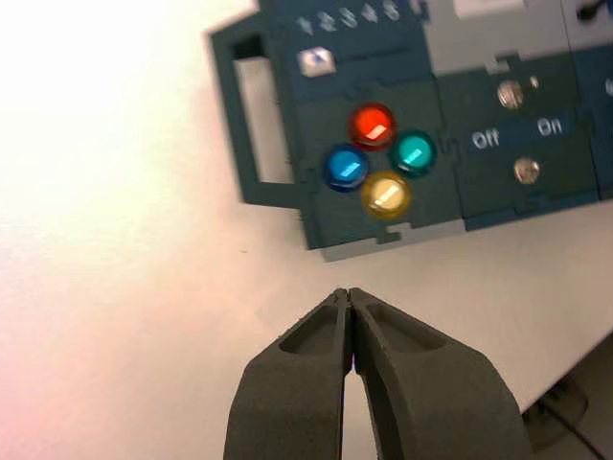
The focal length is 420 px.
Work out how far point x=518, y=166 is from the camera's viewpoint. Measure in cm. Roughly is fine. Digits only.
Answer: 28
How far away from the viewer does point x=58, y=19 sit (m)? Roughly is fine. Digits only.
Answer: 0.37
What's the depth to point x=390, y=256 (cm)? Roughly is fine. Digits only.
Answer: 37
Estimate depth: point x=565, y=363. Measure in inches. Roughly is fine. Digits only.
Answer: 15
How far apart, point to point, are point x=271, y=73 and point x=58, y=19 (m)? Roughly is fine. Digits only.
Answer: 0.23
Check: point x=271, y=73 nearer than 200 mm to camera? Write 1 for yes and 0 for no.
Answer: 0
